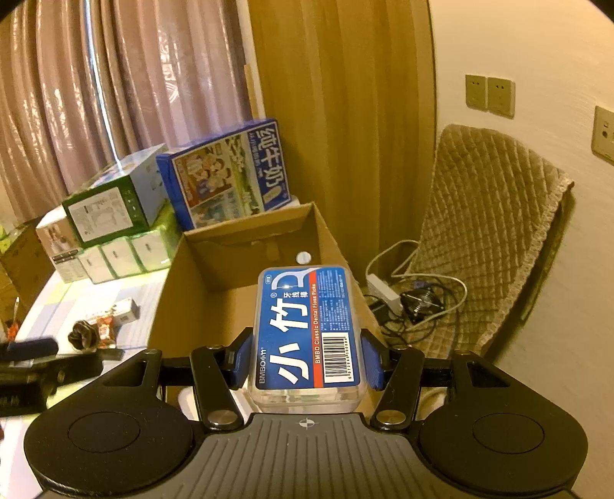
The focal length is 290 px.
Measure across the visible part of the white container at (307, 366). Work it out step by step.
Actual size ≈ 4.6 cm
Edges: (254, 339), (359, 339)
Size in the image = 359 - 254 = 105 px
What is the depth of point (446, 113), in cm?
67.0
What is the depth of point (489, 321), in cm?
57.0
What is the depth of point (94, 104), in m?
1.045
